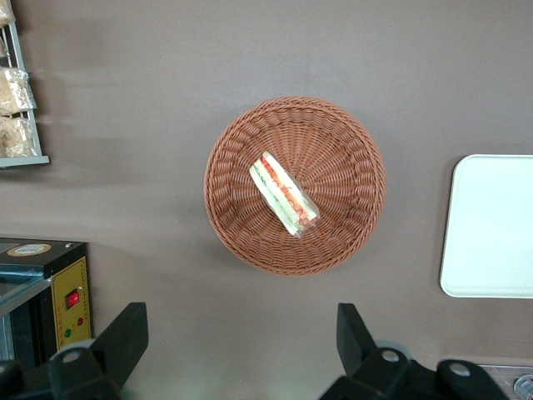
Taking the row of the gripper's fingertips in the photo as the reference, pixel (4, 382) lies below it.
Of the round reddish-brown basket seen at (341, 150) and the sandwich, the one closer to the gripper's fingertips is the sandwich.
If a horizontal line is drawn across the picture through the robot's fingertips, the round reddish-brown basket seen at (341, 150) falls above it.
